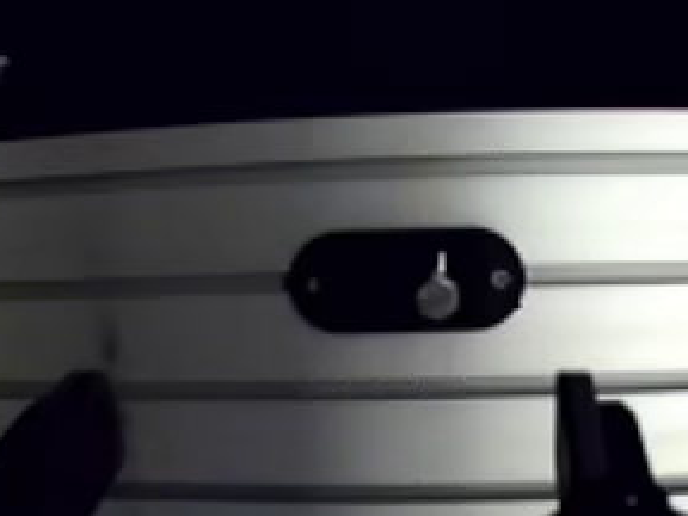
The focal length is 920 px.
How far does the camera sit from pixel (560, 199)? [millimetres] 401 mm
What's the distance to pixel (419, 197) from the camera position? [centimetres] 41.1 cm
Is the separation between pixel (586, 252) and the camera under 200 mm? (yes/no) no
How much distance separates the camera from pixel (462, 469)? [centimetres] 41.4 cm
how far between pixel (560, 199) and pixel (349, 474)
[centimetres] 16.0 cm
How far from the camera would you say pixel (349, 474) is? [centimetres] 42.2 cm
